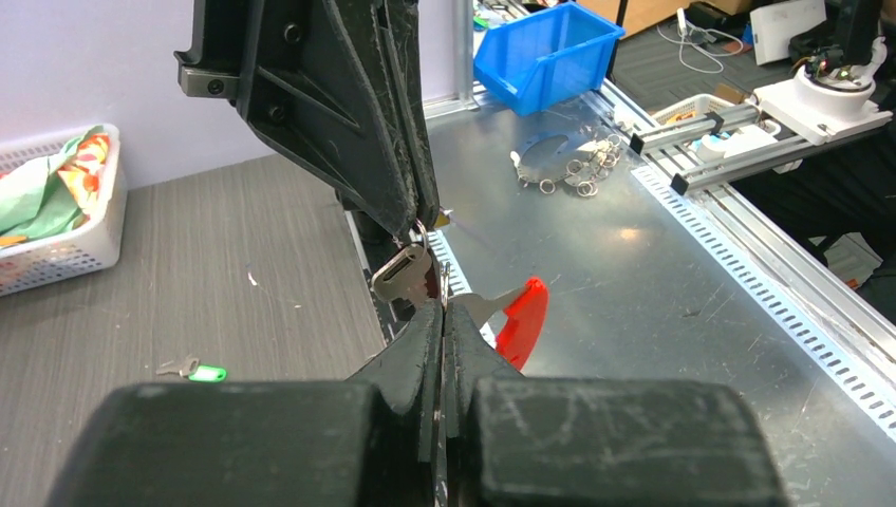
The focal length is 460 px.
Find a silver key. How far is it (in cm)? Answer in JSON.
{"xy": [399, 279], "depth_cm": 16.6}
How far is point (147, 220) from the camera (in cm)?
73.0
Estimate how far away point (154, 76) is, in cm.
70.0
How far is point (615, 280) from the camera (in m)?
0.616
